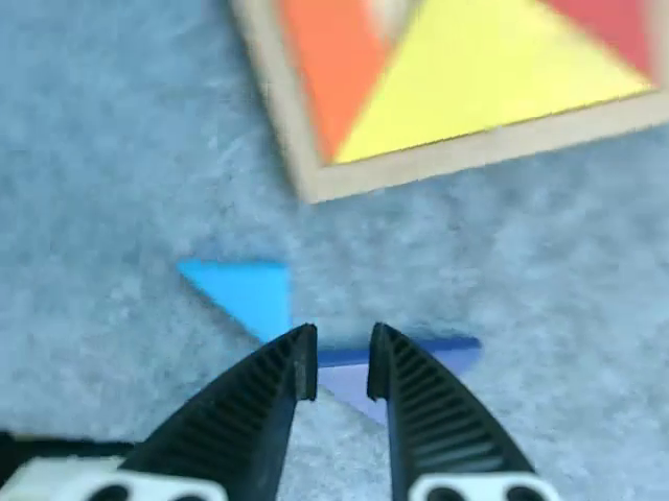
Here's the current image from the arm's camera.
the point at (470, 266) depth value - 15.9 cm.
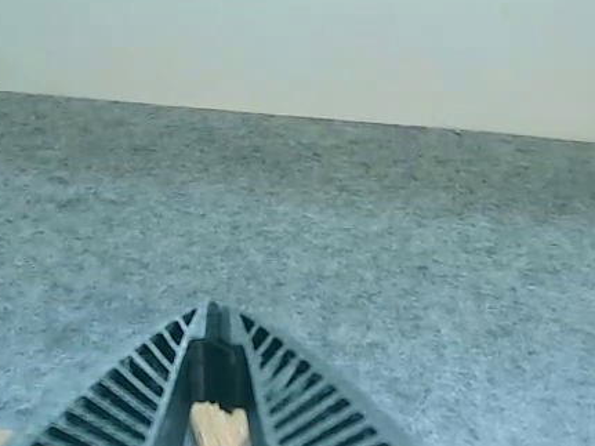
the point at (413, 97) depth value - 44.4 cm.
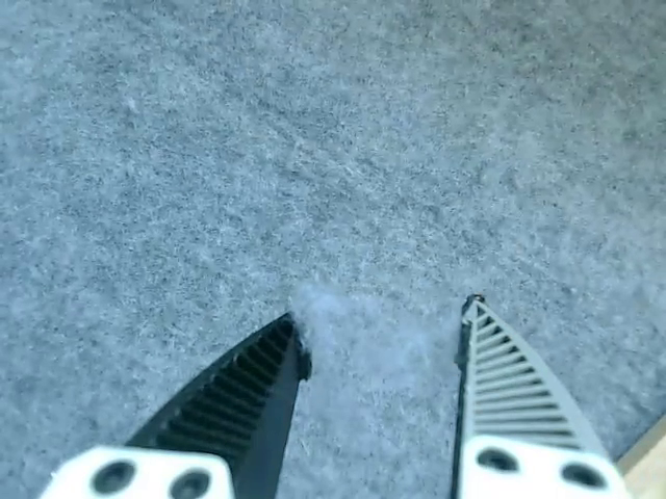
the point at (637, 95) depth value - 21.4 cm.
